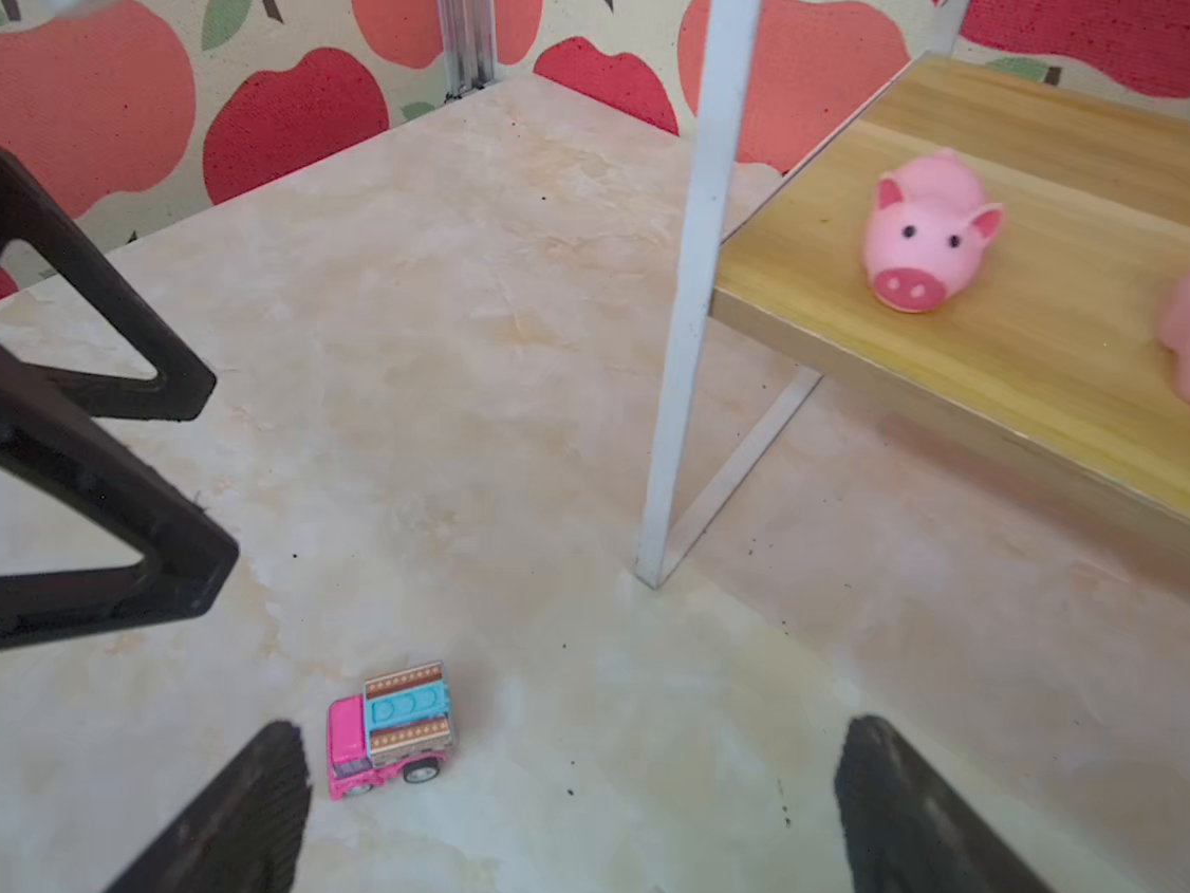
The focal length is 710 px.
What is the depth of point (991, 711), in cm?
28.1
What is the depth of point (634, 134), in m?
0.615
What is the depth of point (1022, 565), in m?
0.325
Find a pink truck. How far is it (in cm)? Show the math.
Pixel: (389, 726)
Edges: (327, 743), (450, 717)
Size in the image = √((450 − 327)² + (743 − 717)²) = 126 px
Actual size ≈ 4.4 cm
Distance = focal length × actual size / size in the image = 710 × 4.4 / 126 = 24.8 cm
